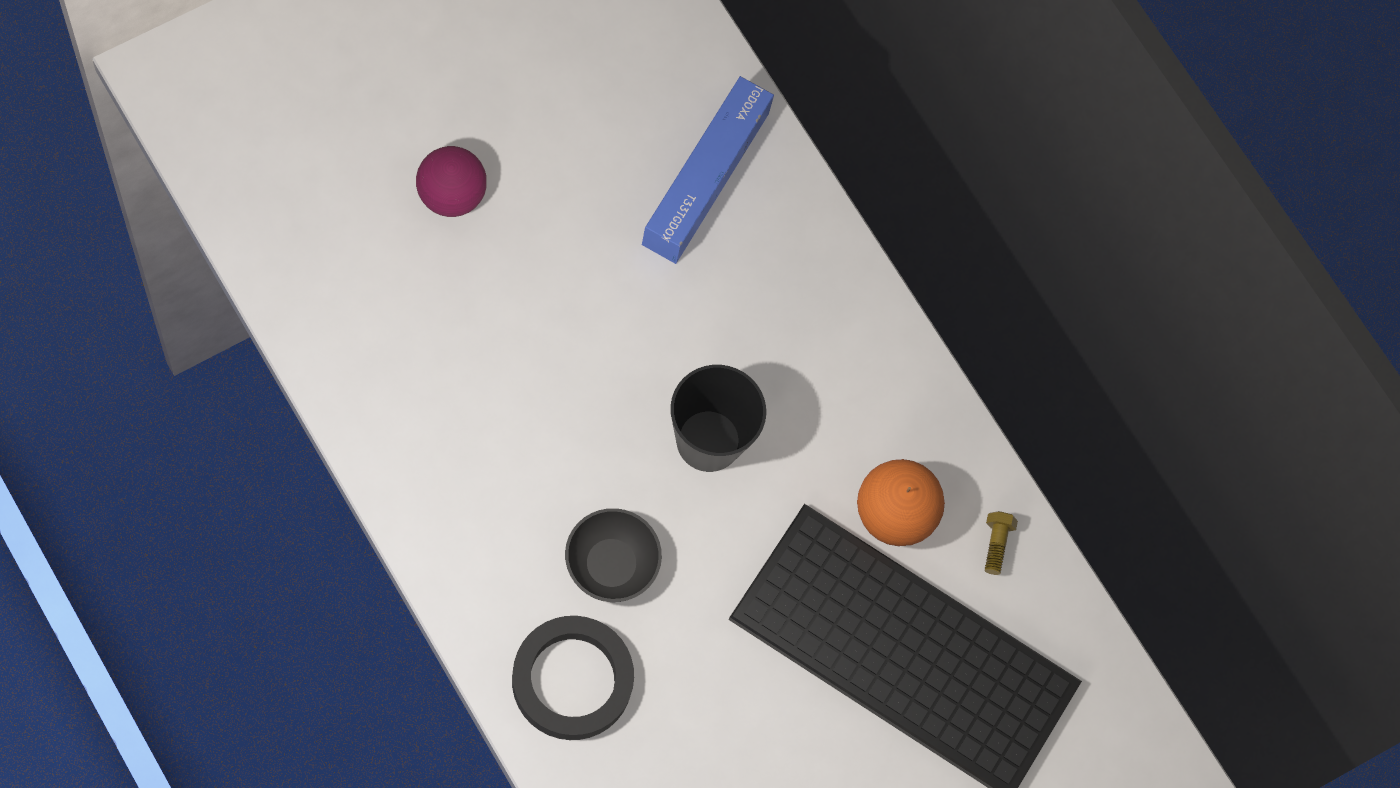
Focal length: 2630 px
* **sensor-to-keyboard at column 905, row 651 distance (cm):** 239
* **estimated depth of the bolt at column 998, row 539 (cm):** 243
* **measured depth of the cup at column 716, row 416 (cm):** 246
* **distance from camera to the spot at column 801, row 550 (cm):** 241
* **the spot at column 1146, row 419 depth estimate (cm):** 267
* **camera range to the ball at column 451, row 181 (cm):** 244
